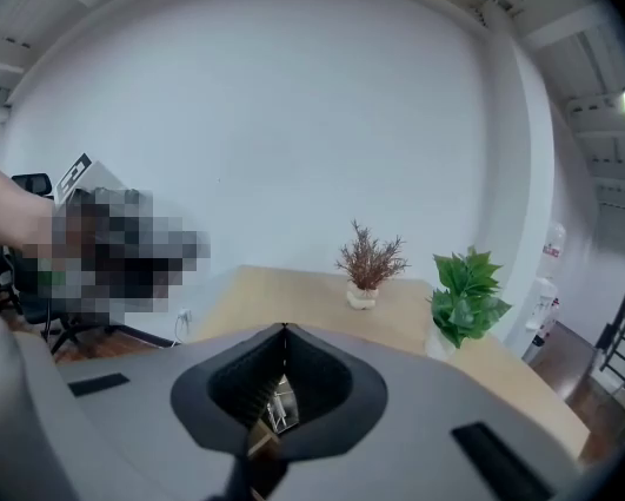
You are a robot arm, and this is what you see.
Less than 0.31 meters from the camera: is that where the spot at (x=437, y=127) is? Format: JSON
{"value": false}

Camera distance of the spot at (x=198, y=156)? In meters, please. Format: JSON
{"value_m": 0.622}

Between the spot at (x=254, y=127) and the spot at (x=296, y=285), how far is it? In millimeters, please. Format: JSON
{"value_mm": 689}

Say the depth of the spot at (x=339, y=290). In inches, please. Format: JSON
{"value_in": 28.6}

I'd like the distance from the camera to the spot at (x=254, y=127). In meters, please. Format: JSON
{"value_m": 0.623}

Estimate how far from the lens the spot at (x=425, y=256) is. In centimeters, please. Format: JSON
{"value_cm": 91.2}

